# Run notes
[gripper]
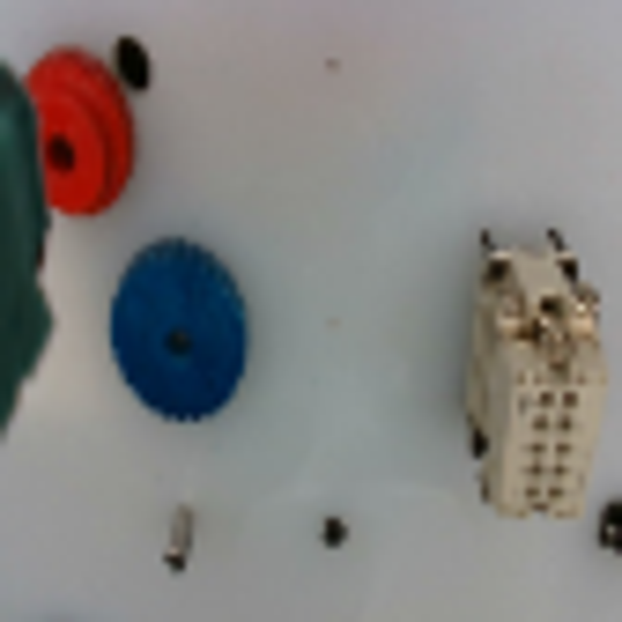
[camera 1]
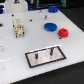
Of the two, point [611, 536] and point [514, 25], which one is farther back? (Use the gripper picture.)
point [611, 536]
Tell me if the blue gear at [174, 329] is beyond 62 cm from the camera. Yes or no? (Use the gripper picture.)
no
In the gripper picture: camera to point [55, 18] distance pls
28.1 cm
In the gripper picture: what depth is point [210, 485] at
34.6 cm
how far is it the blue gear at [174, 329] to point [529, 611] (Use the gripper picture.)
31.0 cm
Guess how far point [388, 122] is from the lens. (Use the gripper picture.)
27.0 cm
